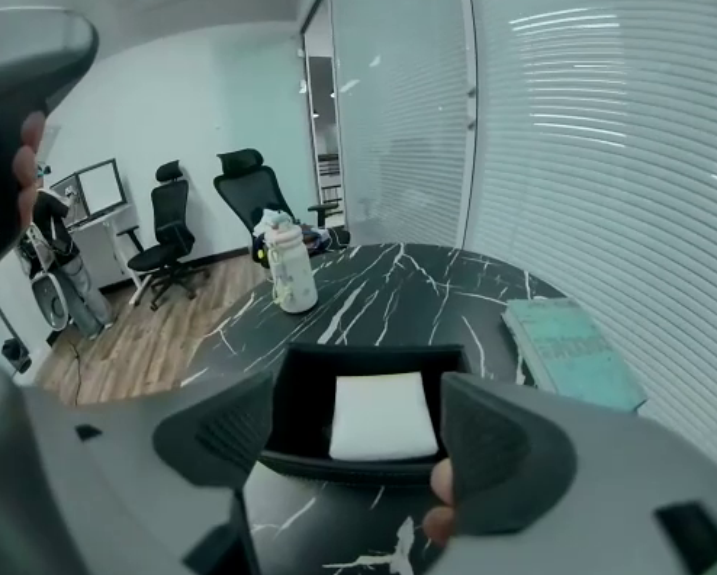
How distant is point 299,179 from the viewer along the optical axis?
218.0 cm

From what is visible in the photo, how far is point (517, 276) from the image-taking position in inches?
19.19

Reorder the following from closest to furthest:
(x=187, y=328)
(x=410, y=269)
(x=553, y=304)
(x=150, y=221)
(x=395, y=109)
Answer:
1. (x=553, y=304)
2. (x=410, y=269)
3. (x=395, y=109)
4. (x=187, y=328)
5. (x=150, y=221)

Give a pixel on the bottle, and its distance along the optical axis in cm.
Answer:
[292, 276], 37.9 cm

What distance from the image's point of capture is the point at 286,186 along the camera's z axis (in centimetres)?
216.4

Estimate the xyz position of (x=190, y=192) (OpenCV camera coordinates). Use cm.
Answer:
(-171.9, -94.9, 177.3)

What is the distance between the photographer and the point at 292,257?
366 millimetres

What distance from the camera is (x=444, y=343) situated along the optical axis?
0.349 m

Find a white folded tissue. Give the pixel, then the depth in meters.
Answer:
(386, 416), 0.194 meters

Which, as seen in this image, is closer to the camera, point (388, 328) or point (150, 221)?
point (388, 328)

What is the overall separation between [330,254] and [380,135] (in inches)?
27.54

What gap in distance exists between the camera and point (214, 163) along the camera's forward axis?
5.677 ft

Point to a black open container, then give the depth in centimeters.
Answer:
[292,410], 22.4 centimeters

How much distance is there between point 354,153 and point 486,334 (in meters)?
1.245

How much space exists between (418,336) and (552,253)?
41.7 cm

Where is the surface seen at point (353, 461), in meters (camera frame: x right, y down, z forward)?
(-0.003, 0.150, 0.164)

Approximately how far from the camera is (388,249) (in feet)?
2.143

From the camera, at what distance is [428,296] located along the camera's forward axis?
454mm

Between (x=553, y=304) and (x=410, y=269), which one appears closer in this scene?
(x=553, y=304)

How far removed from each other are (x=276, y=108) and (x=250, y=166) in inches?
40.49
